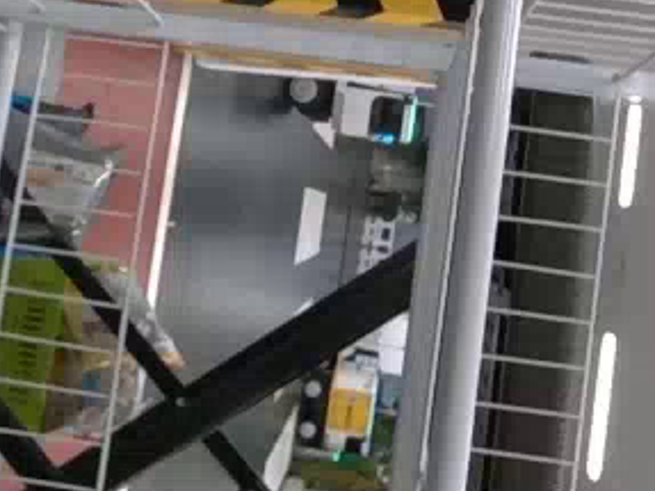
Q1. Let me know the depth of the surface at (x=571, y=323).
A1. Roughly 52.3 cm

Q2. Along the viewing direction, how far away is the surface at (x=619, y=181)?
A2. Roughly 52.5 cm

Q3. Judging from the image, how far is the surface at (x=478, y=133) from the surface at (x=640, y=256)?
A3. Roughly 29.2 cm

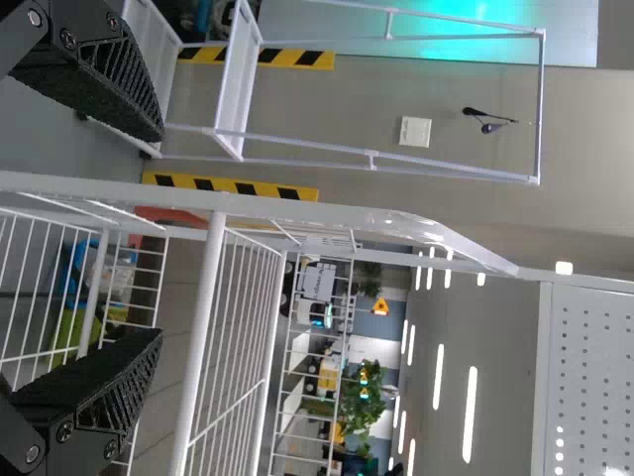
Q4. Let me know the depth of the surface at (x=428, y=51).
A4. Roughly 163.2 cm

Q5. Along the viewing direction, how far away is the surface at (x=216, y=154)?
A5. Roughly 169.0 cm

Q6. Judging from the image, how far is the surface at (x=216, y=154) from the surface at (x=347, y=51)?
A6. Roughly 72.5 cm

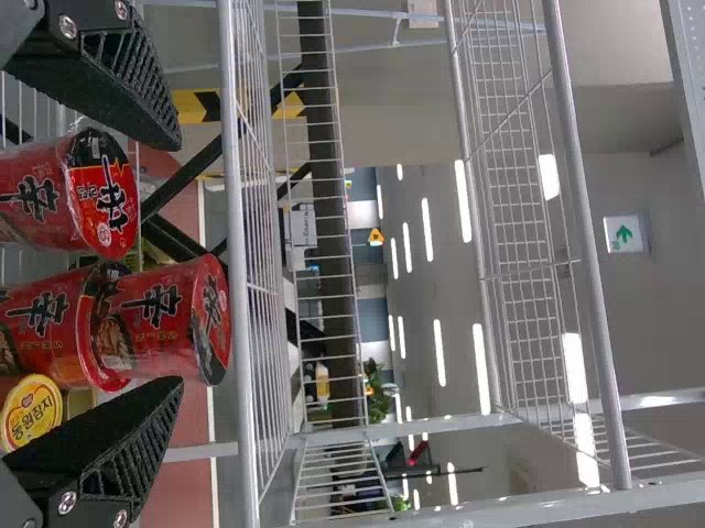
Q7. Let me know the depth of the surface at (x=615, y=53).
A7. Roughly 173.6 cm

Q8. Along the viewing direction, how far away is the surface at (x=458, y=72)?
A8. Roughly 63.2 cm

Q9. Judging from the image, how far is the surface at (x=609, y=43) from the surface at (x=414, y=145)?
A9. Roughly 90.5 cm

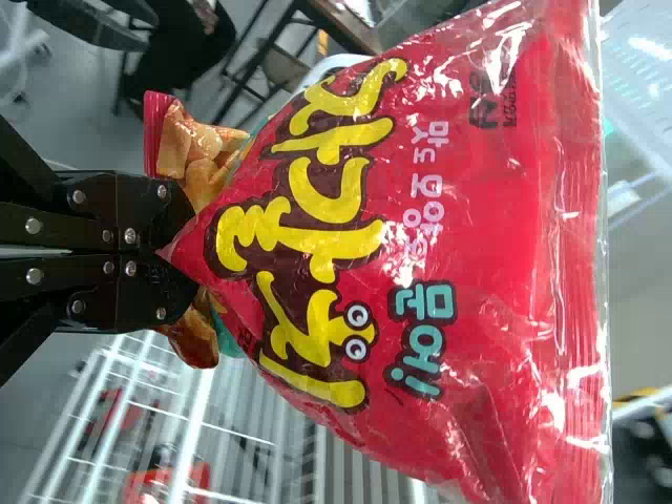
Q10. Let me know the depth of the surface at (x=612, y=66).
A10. Roughly 48.8 cm

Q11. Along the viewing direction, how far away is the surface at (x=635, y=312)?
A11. Roughly 139.8 cm

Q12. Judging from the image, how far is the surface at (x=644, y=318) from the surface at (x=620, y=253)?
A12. Roughly 25.1 cm

